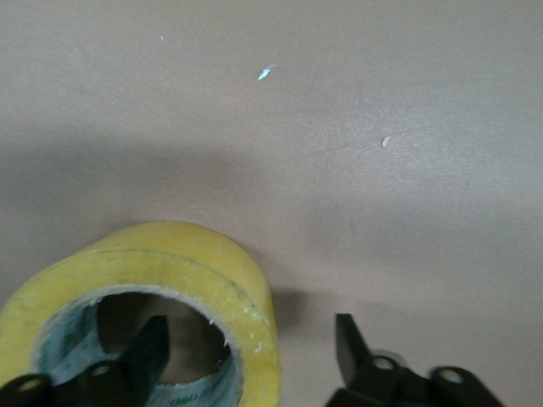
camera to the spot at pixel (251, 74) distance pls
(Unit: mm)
150
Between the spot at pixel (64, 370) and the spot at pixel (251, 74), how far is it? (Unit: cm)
15.3
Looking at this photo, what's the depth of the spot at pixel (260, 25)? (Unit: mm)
147
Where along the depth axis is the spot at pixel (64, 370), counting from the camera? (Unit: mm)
139
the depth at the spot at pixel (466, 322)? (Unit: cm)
17.4
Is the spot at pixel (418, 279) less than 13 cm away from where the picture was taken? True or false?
False.
